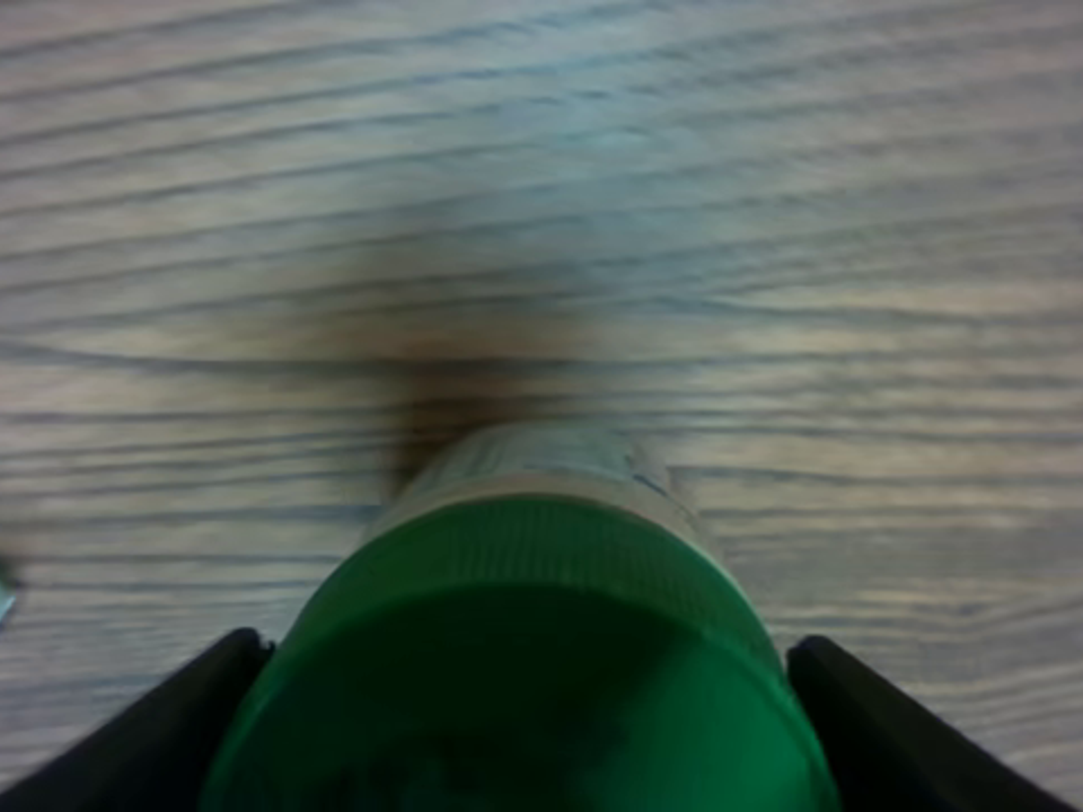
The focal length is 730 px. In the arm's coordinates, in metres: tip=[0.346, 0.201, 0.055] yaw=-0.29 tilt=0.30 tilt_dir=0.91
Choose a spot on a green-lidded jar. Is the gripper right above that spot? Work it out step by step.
Green-lidded jar: at (524, 666)
Going straight down, the gripper lands at: (520, 523)
Gap right in the image: about -0.006 m
Gap up in the image: about 0.016 m (measured in the arm's xy plane; from this camera angle, the point appears below the landing spot)
Image right, in the arm's axes = (cos(yaw), sin(yaw)) = (cos(-0.29), sin(-0.29)) = (0.958, -0.286)
Image up, in the arm's axes = (-sin(yaw), cos(yaw)) = (0.286, 0.958)
Move = gap right * image right + gap up * image up = -0.006 * (0.958, -0.286) + 0.016 * (0.286, 0.958) = (-0.001, 0.017) m
New position = tip + move = (0.346, 0.201) + (-0.001, 0.017) = (0.345, 0.218) m
Distance to move = sqrt((-0.001)^2 + 0.017^2) = 0.017 m
Lined up (within 0.02 m)? 0.017 < 0.02, so yes
